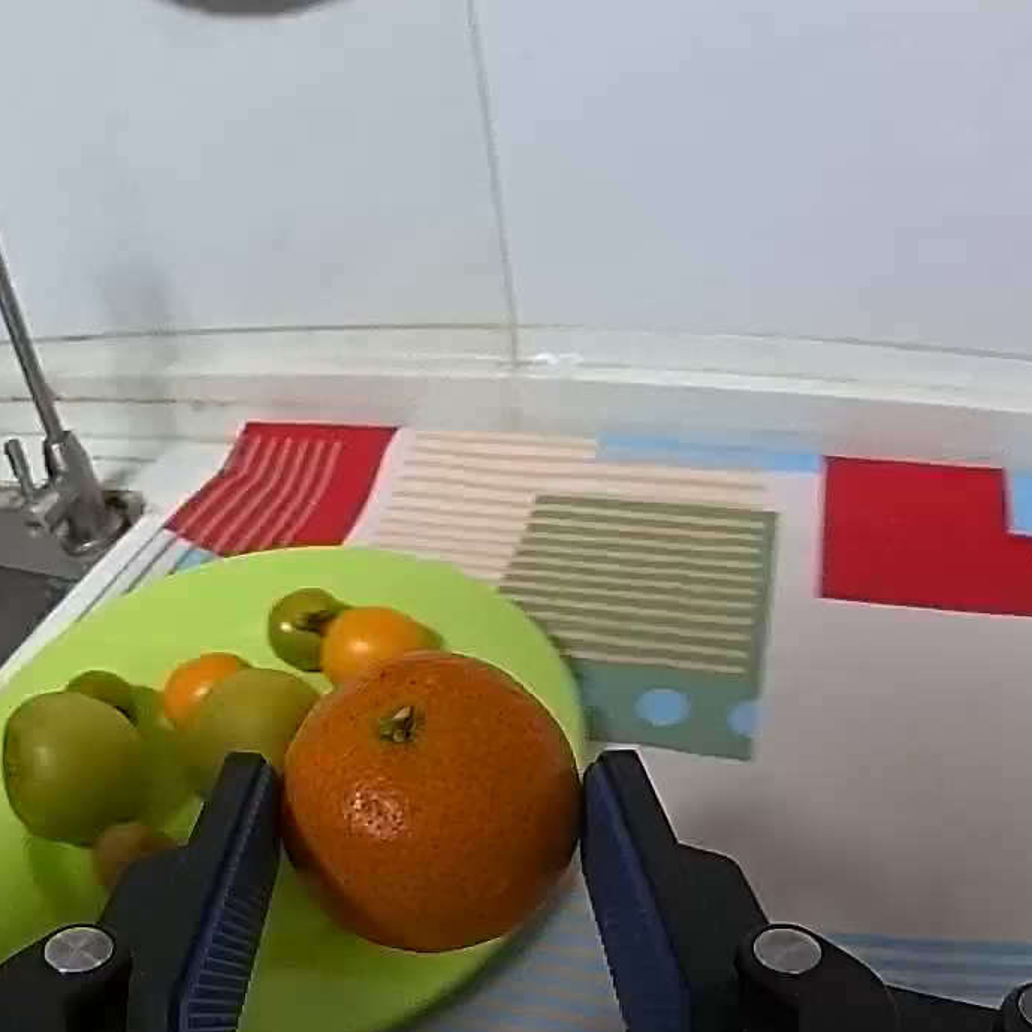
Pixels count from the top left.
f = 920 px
For someone looking through this camera's viewfinder, is the lime green plate @ (320, 992) on their left or right?
Answer: left
I want a half-size crop that includes the part of the lime green plate @ (320, 992). Which half do I discard, left or right?
Answer: right
